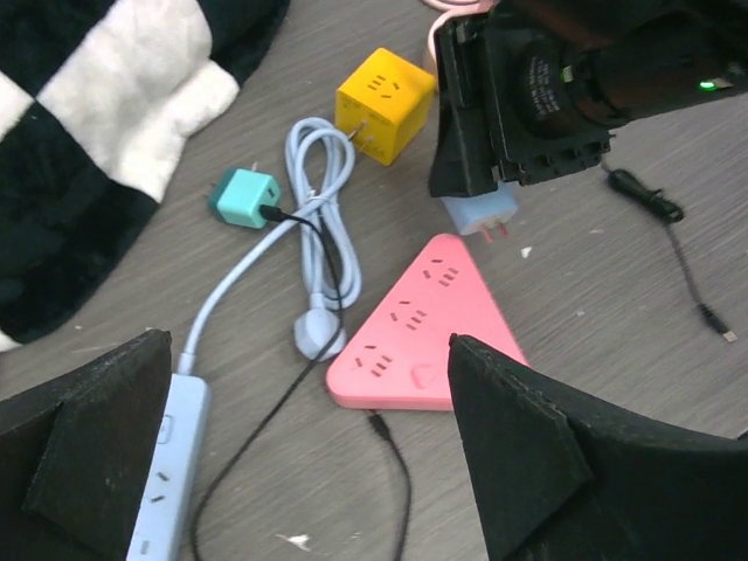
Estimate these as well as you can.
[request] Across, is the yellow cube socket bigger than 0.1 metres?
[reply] No
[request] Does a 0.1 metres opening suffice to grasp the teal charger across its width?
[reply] Yes
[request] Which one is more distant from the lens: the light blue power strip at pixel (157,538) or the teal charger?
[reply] The teal charger
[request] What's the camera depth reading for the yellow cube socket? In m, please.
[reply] 0.398 metres
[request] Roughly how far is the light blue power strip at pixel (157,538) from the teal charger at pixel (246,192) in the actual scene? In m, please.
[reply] 0.250 metres
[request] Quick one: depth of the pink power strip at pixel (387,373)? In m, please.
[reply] 0.340 metres
